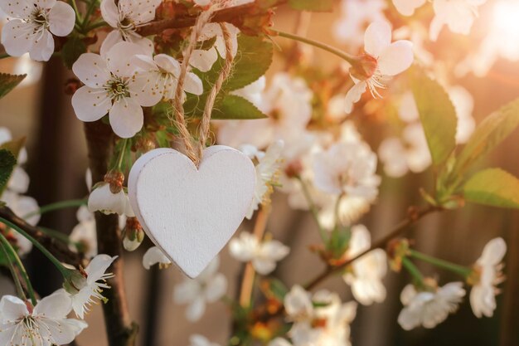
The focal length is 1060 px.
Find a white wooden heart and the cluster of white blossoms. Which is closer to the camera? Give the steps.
White wooden heart: at (191, 202), depth: about 32.2 cm
Cluster of white blossoms: at (454, 292), depth: about 45.9 cm
Compare the depths: 32.2 < 45.9
Closer to the camera: white wooden heart
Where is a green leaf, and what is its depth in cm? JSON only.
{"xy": [435, 116], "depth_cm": 38.3}
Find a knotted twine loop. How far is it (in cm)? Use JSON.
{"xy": [211, 97], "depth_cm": 31.7}
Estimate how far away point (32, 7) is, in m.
0.32
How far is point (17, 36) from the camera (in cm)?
32.4
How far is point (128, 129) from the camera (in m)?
0.32
